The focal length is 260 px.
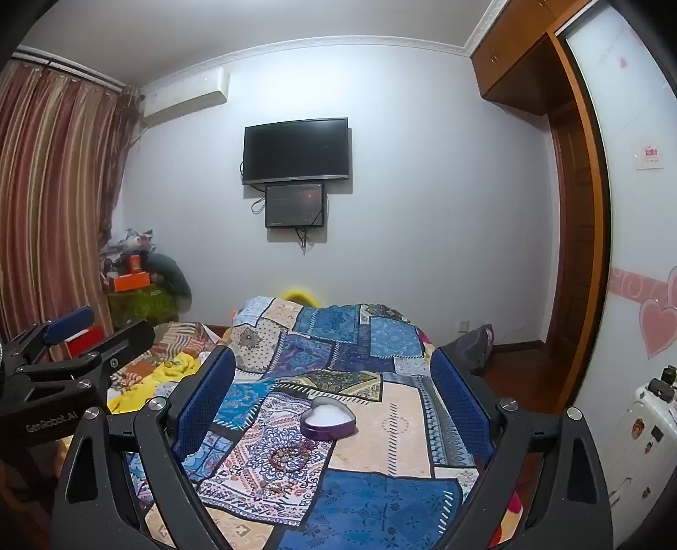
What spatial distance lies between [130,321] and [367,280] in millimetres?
1744

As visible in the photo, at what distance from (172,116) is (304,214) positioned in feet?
5.217

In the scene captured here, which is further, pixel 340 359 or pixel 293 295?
pixel 293 295

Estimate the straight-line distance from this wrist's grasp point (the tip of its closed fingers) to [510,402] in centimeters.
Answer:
8.8

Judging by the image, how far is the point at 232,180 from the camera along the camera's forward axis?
5.615ft

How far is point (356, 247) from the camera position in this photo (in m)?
1.717

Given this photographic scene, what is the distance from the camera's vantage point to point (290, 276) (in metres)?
1.796

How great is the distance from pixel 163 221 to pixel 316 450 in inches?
83.45

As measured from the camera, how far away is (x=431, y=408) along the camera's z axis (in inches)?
19.17

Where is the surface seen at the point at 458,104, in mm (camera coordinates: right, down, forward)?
(957, -1306, 1447)

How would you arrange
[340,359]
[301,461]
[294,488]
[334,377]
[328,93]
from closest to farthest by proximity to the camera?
1. [294,488]
2. [301,461]
3. [334,377]
4. [340,359]
5. [328,93]

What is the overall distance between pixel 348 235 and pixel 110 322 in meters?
1.929

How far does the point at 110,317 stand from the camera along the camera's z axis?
1.477 m

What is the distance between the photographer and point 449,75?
140.2 cm

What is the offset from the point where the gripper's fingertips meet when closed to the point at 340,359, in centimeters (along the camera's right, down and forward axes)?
(3.6, 23.2, 72.7)

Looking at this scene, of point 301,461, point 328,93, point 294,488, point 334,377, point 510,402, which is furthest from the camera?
point 328,93

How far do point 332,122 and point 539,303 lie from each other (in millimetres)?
2125

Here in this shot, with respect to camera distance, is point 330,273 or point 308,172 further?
point 330,273

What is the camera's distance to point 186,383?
91 mm

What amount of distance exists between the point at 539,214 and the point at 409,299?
129.5cm

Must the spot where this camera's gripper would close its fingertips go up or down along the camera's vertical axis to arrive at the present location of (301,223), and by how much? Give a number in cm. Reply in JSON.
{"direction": "up", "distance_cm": 40.0}

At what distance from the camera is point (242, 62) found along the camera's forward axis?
151.3cm

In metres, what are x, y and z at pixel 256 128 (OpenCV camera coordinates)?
(-0.509, -1.056, 1.556)

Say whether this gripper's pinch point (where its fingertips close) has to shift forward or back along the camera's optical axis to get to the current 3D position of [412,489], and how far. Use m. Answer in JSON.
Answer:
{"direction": "forward", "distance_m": 0.138}

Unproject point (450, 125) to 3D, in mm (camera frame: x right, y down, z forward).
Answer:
(867, -1103, 1492)

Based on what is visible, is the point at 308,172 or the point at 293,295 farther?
the point at 293,295

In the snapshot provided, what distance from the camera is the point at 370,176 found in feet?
5.323
